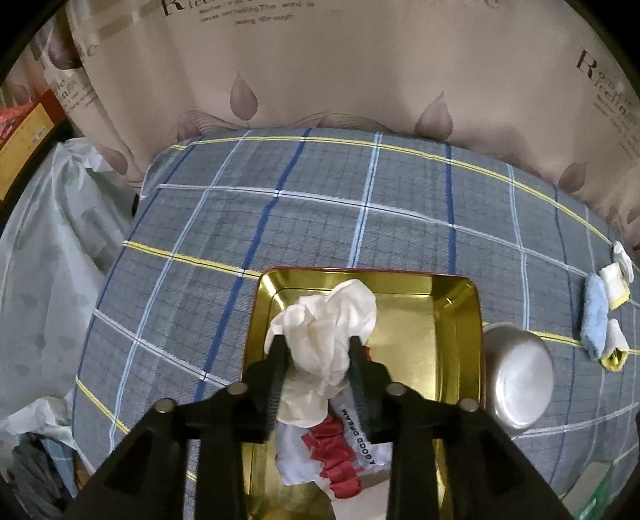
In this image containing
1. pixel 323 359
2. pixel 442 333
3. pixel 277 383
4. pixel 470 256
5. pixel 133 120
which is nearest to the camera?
pixel 277 383

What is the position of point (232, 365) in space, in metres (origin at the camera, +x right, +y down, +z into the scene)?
(-0.075, 0.082, 0.202)

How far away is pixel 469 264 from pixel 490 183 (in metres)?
0.141

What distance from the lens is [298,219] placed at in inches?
10.20

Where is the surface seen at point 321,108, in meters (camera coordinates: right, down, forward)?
(0.008, -0.237, 0.290)

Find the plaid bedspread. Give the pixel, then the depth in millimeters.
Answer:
(320, 208), 262 millimeters

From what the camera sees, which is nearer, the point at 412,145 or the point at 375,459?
the point at 375,459

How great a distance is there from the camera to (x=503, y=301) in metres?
0.202

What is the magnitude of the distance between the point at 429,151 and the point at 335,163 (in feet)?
0.440

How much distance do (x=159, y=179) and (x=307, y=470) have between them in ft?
1.443

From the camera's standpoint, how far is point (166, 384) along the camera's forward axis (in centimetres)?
19.5

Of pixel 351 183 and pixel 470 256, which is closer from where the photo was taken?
pixel 470 256

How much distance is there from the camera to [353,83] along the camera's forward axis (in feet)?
0.780

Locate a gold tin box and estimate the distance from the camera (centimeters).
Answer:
(459, 320), 18.1 centimeters

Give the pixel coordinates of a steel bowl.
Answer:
[518, 378]

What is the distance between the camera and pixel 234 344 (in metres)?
0.210

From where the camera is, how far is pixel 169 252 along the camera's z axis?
0.261 m

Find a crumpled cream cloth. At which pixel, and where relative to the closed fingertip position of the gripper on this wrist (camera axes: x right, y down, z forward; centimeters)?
(328,320), offset (0.7, -1.2, -0.5)

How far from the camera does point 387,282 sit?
7.50 inches

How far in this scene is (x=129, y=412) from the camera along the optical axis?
7.10 inches

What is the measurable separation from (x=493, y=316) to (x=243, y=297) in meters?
0.251
